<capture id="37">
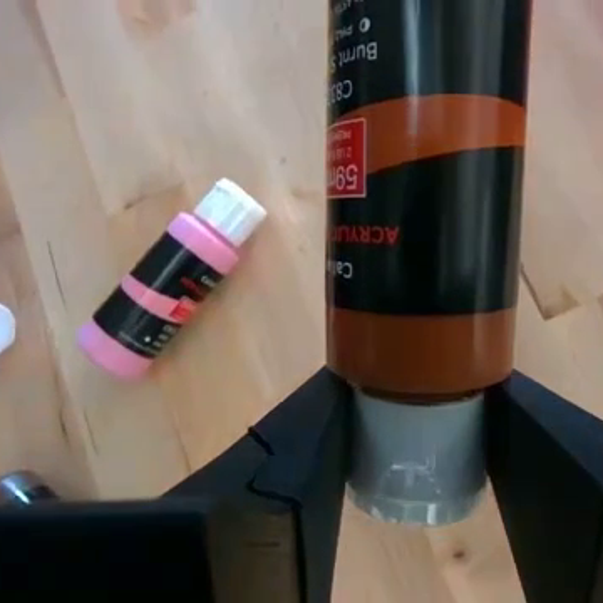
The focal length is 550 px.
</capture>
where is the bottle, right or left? left
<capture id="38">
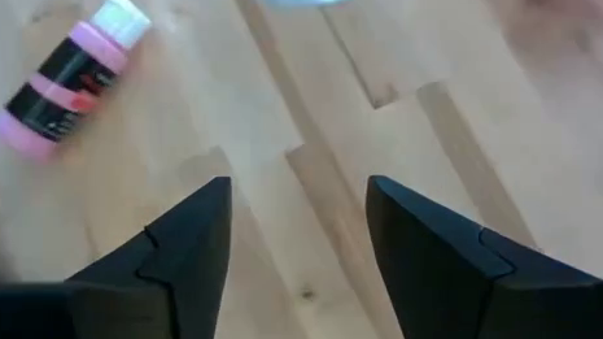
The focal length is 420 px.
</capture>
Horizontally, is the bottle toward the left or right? left
